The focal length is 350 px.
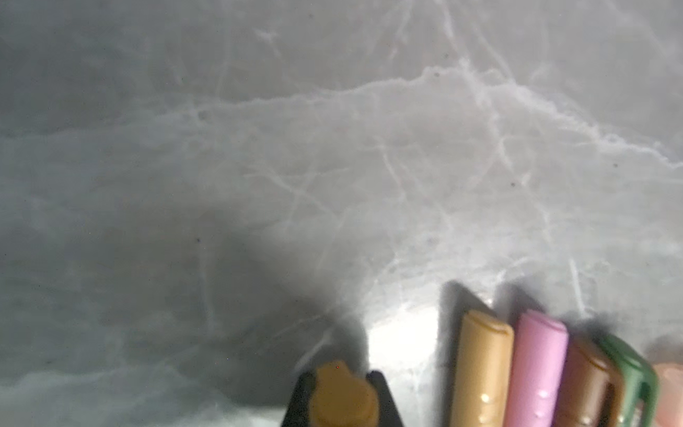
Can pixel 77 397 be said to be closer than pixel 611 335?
Yes

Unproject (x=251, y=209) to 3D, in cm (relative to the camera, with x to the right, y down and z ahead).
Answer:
(-2.2, -0.1, 8.5)

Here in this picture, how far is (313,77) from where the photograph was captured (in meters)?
0.080

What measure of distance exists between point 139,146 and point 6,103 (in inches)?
1.00

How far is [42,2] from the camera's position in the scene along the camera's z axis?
0.067 m

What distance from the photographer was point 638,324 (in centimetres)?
11.9

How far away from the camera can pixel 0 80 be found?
0.070 meters

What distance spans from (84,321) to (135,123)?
4.6cm

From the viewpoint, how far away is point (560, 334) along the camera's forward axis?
0.327 feet

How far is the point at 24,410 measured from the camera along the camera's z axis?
3.46 inches

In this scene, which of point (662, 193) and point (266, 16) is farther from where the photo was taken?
point (662, 193)

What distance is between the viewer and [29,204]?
0.250 feet

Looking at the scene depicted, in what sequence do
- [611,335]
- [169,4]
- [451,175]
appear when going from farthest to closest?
[611,335]
[451,175]
[169,4]

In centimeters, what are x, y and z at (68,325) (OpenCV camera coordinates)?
(-6.4, 2.4, 8.5)

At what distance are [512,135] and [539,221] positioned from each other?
0.026 meters

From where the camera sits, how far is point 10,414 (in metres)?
0.087

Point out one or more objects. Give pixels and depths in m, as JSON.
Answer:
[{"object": "stubby ochre plastic cap", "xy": [345, 413], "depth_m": 0.069}]

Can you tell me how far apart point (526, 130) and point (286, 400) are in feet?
0.314
